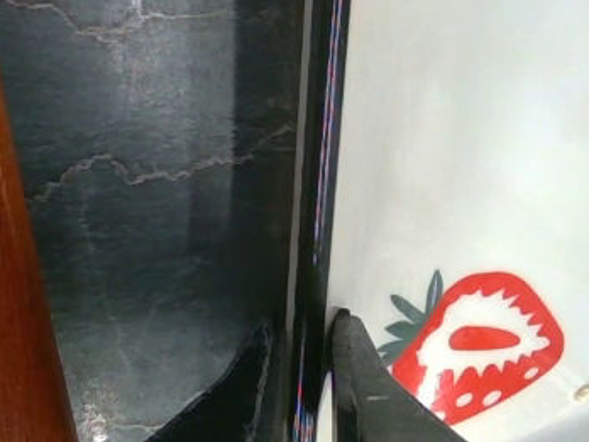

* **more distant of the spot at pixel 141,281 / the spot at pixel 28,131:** The spot at pixel 141,281.
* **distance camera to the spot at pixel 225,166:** 13.2 cm.
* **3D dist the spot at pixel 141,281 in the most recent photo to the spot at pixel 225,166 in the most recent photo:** 2.6 cm.
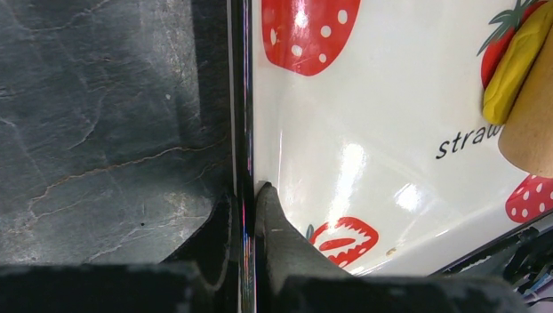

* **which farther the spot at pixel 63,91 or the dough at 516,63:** The dough at 516,63.
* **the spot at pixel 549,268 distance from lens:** 44.1 cm.
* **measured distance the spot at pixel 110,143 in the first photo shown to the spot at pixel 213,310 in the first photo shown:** 4.1 cm.
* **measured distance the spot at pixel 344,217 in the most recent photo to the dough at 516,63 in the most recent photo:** 11.0 cm.
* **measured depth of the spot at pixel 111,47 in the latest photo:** 10.0 cm.
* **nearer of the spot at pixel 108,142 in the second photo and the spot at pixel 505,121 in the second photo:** The spot at pixel 108,142 in the second photo.
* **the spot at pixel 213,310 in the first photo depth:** 14.5 cm.
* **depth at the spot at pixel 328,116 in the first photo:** 13.1 cm.
